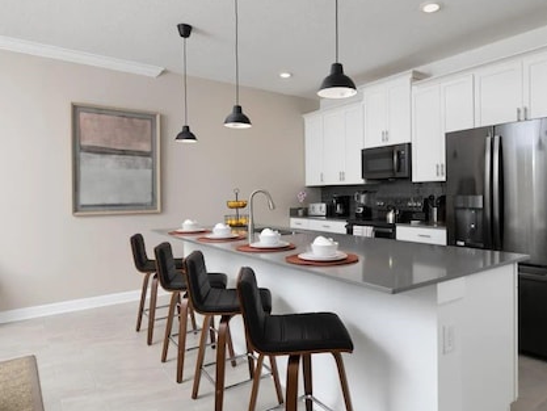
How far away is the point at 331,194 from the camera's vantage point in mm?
6361

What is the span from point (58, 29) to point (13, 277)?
2.51 metres

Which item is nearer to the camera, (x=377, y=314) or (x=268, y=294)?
(x=377, y=314)

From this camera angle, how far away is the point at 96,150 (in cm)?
473

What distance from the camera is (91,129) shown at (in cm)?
470

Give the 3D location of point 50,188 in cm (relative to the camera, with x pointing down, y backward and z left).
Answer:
(-19, -453, 237)

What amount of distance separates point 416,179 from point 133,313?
346cm

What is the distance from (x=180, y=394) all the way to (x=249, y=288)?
1373mm

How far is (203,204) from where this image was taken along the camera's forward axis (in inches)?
215

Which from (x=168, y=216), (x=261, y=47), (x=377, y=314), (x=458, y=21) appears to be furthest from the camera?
(x=168, y=216)

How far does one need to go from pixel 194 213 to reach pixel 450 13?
3.77 m

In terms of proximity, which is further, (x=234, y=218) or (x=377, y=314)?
(x=234, y=218)

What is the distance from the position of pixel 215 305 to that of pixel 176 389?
79 cm

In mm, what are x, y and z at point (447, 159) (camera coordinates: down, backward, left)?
(-415, -3408, -1581)

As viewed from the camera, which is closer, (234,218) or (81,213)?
(234,218)

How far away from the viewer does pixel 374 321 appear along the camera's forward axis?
187cm

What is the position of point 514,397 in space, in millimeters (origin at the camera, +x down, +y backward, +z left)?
(1031, -2017, -1302)

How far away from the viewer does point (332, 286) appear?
216 centimetres

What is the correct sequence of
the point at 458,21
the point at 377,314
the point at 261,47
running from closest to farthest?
the point at 377,314 < the point at 458,21 < the point at 261,47

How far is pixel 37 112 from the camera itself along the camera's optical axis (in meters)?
4.46

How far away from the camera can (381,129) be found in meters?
4.82

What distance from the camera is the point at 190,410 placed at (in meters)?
2.42

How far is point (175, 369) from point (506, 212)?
2.77 metres
